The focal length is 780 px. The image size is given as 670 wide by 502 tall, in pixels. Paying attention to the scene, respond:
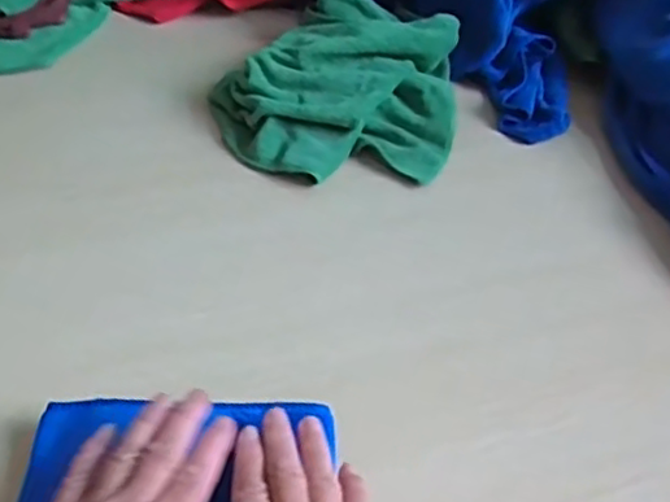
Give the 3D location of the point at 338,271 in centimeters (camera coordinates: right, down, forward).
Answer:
(0.2, 1.6, 59.0)

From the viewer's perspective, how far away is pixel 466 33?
2.547ft

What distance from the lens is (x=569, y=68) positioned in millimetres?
810

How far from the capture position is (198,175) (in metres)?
0.642

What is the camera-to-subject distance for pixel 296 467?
1.351ft

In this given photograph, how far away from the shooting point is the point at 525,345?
0.539 meters

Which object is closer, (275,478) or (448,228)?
(275,478)

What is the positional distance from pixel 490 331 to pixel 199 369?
20.5cm

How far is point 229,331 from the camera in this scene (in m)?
0.545

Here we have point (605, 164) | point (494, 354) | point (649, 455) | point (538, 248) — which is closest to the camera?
point (649, 455)

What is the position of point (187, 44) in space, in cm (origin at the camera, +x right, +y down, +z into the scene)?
(-15.2, -21.3, 80.6)

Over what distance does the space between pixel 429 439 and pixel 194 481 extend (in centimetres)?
16.4

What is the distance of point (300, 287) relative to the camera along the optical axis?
1.891 ft

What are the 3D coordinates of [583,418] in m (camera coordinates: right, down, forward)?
(0.161, 0.108, 0.501)

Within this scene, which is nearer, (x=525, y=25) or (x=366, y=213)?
(x=366, y=213)

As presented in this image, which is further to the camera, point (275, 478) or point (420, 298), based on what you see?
point (420, 298)

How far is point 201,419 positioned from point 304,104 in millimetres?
341

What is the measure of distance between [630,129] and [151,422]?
530 millimetres

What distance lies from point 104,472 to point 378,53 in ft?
1.579

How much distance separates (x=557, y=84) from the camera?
766 millimetres

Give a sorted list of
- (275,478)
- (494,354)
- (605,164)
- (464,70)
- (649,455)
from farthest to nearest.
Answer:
1. (464,70)
2. (605,164)
3. (494,354)
4. (649,455)
5. (275,478)

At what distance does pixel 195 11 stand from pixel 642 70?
18.41 inches

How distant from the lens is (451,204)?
0.649 metres
